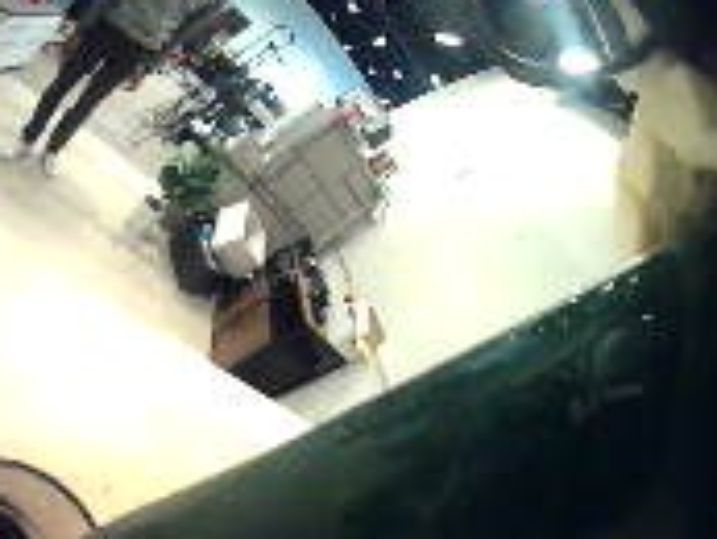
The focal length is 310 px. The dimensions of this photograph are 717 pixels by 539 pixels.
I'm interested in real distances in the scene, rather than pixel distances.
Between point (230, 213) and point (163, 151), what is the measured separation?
1.544 meters

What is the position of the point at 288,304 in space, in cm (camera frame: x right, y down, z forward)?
(-38.1, 18.2, 169.4)

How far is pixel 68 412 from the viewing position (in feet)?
0.869

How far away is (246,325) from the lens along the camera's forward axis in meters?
1.690

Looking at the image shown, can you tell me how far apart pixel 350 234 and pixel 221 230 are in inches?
40.04

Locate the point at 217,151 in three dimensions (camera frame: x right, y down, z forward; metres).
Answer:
(-0.816, -0.789, 1.871)

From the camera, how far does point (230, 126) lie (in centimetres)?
341.9

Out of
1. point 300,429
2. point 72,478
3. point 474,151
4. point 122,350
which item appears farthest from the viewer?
point 474,151

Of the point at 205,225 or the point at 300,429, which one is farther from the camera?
the point at 205,225

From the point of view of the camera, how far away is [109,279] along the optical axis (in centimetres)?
128.6

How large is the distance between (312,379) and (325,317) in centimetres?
38.7

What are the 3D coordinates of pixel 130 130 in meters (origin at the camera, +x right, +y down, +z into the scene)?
(-1.901, -1.458, 2.410)

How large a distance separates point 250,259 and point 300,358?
27.30 inches

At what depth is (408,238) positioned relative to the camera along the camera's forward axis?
2237 millimetres

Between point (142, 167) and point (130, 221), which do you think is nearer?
point (130, 221)

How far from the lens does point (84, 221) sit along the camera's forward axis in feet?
4.384

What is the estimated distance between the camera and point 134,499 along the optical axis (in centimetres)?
26.6

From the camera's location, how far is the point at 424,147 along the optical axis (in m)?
2.945

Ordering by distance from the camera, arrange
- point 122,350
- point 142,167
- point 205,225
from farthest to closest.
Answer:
point 142,167, point 205,225, point 122,350

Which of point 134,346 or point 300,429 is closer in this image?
point 134,346

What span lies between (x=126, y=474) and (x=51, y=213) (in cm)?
158.3

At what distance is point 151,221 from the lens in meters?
1.912

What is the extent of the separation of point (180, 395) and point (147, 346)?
0.115 metres
